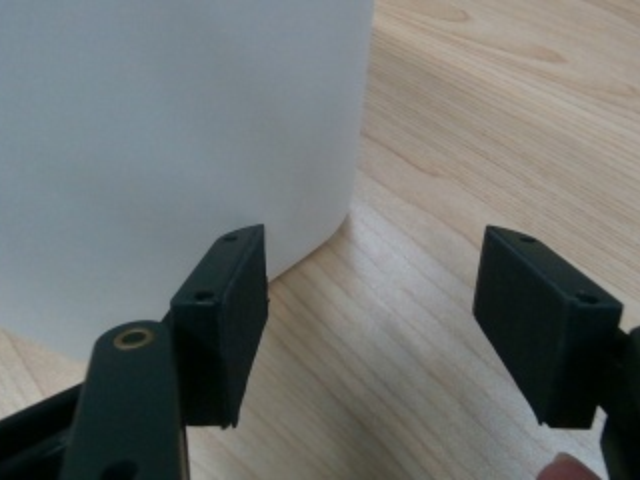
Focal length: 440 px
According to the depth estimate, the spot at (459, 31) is 21 cm from the camera.
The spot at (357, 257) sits 14 cm from the camera.
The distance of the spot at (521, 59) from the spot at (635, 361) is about 17 cm.
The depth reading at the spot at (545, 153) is 17 cm.
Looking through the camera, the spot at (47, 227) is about 10 cm away.
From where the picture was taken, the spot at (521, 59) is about 20 cm away.
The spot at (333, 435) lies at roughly 12 cm from the camera.
